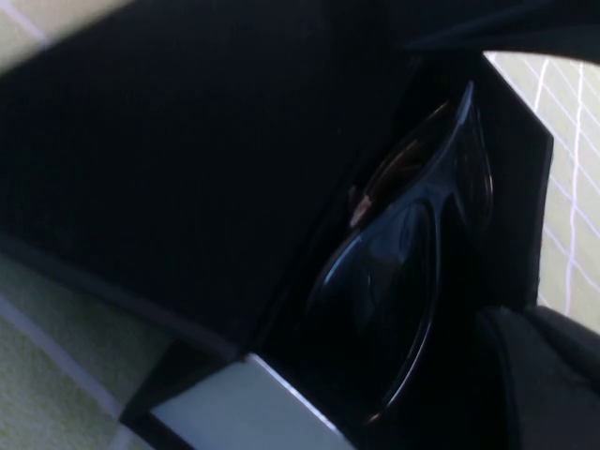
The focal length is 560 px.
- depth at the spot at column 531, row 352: 3.6 inches
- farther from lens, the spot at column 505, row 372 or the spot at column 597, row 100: The spot at column 597, row 100
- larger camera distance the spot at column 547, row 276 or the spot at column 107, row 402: The spot at column 547, row 276
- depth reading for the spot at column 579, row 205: 11.3 inches
